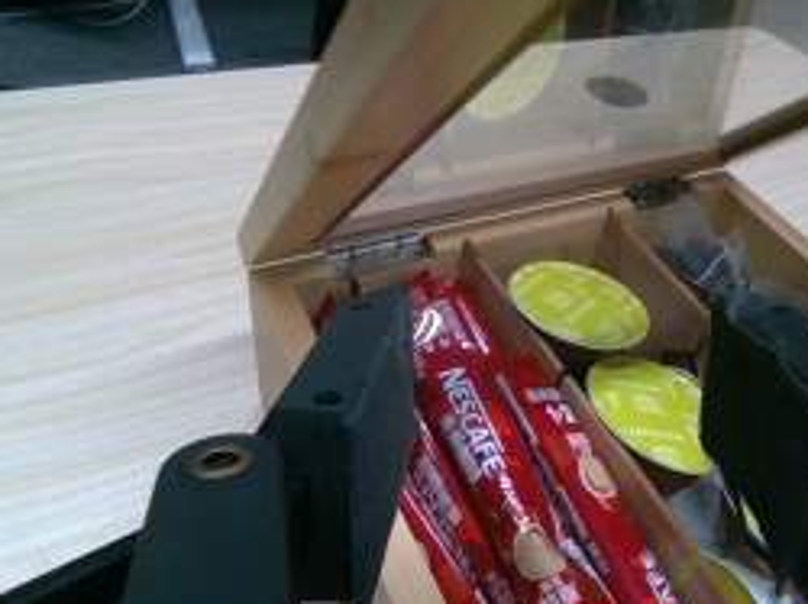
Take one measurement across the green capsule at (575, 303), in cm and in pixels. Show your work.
Physical span ≈ 5.4 cm
Opposite edges: (508, 281), (649, 328)
Apparent span = √((649 - 508)² + (328 - 281)²) = 149 px
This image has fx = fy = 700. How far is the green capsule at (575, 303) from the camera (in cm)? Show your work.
Depth = focal length × physical span / apparent span = 700 × 5.4 / 149 = 25.4 cm
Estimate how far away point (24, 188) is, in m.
0.36
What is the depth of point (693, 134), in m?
0.29
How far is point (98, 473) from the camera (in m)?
0.26
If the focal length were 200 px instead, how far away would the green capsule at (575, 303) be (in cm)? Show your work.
Depth = focal length × physical span / apparent span = 200 × 5.4 / 149 = 7.2 cm
